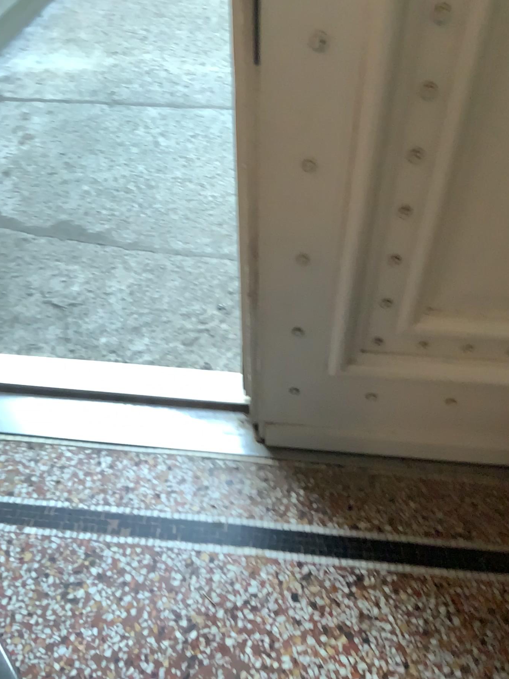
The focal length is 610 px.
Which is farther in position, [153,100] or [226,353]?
[153,100]

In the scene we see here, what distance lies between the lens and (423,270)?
3.65 ft

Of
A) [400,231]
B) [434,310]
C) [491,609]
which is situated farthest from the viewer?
[491,609]

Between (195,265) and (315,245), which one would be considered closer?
(315,245)

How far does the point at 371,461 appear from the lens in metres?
1.50

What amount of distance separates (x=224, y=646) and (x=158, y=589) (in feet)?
0.60

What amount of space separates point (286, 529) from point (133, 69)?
272cm

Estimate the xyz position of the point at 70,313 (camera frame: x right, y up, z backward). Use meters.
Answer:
(-0.58, 0.08, -1.90)

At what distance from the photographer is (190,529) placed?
1.40 meters

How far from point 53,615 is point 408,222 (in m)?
1.05

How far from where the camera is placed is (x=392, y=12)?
0.80m

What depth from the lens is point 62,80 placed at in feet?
10.3

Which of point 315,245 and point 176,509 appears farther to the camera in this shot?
point 176,509

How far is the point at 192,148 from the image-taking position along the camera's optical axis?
262 cm

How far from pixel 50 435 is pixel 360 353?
33.0 inches

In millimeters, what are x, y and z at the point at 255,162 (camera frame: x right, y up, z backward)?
(2, 299, -1027)

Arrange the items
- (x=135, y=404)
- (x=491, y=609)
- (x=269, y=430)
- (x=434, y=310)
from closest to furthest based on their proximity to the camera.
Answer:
(x=434, y=310)
(x=491, y=609)
(x=269, y=430)
(x=135, y=404)

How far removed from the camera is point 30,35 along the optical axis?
11.6 feet

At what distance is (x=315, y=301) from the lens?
119 centimetres

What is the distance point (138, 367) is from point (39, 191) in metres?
1.10

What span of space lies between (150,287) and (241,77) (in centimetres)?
114

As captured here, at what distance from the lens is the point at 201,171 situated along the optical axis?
2486 millimetres

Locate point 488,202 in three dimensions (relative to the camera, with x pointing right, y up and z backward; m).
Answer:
(0.39, 0.23, -1.01)
